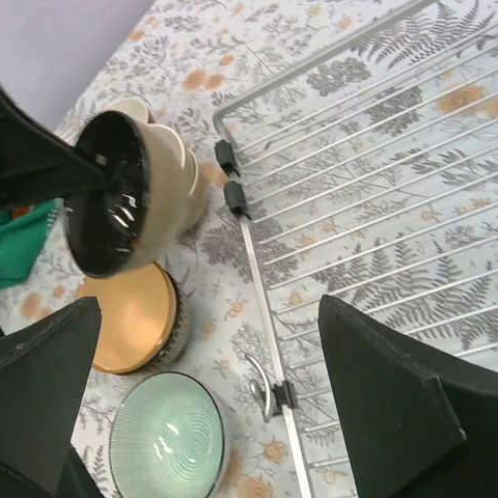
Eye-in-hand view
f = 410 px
Horizontally, the rack @ (388,192) is offset from the gripper to the right.
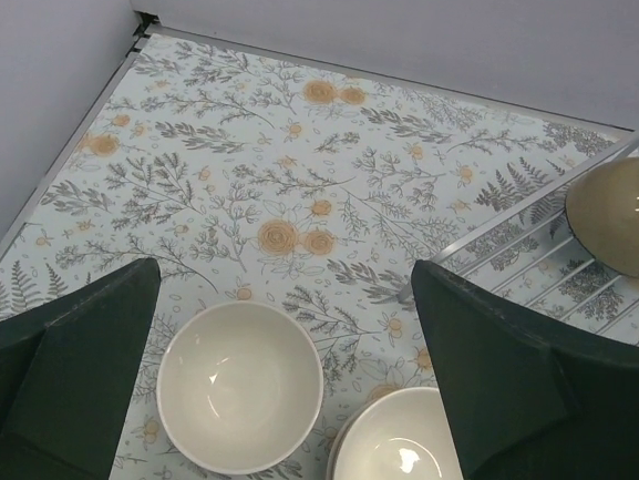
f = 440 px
Horizontally, the cream bowl @ (239,377) is offset from the gripper to the left.
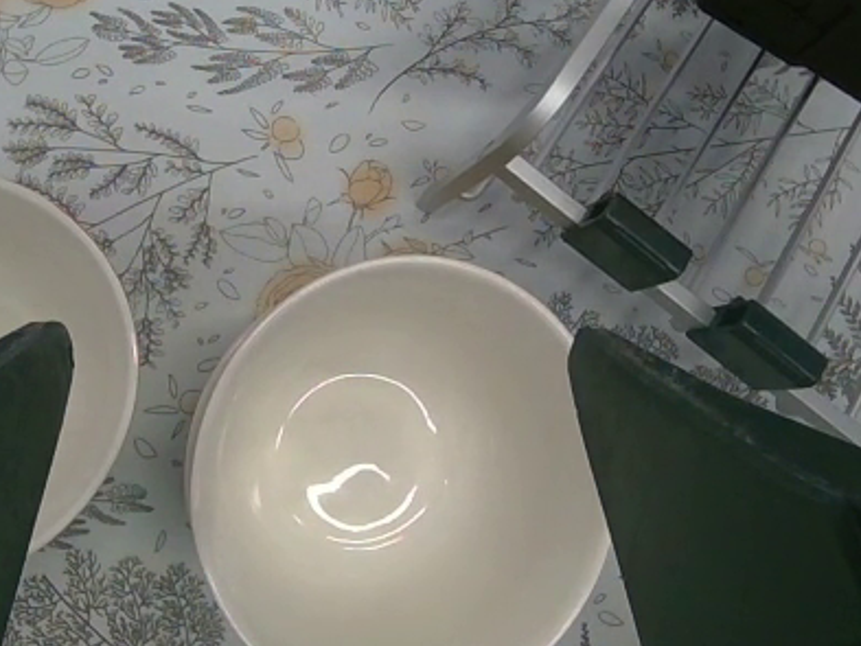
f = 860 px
Horizontally, the bowl @ (399,531) is offset from the gripper to the right.
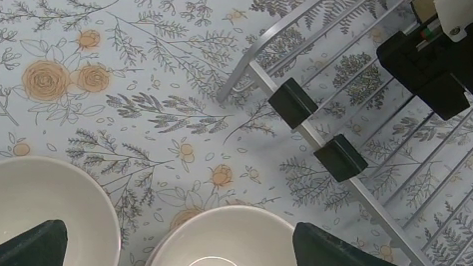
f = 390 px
Horizontally, the bowl @ (16,194) is offset from the gripper to the left.
